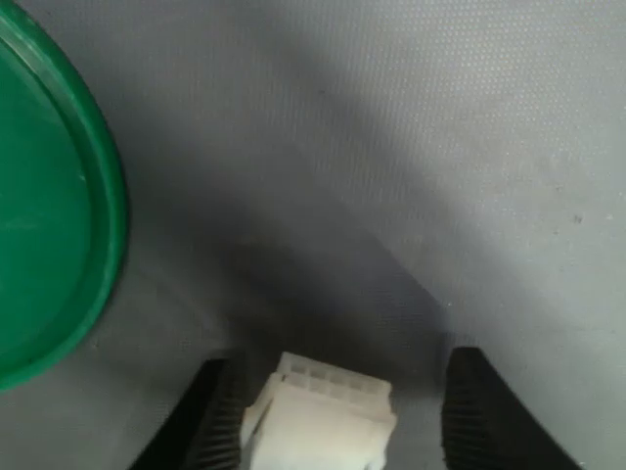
**From where the camera sits, does the surface at (618, 420) lie nearer than the white terminal located at (323, 416)? Reply YES or NO.**
NO

**How far apart are the surface at (470, 298) and the surface at (279, 258) in real space, point to point in cm?**
3.9cm

**Looking at this photo, what's the depth of the green lid located at (49, 214) in cm?**
11.0cm

**Taking 20cm as the threshold, is the surface at (7, 28) beyond it from the camera? Reply YES or NO.**
NO

**how far the green lid located at (49, 214) from the surface at (618, 420)
[cm]**
12.6cm

**Does the surface at (157, 159) lie beyond 20cm of the camera? Reply YES or NO.**
NO

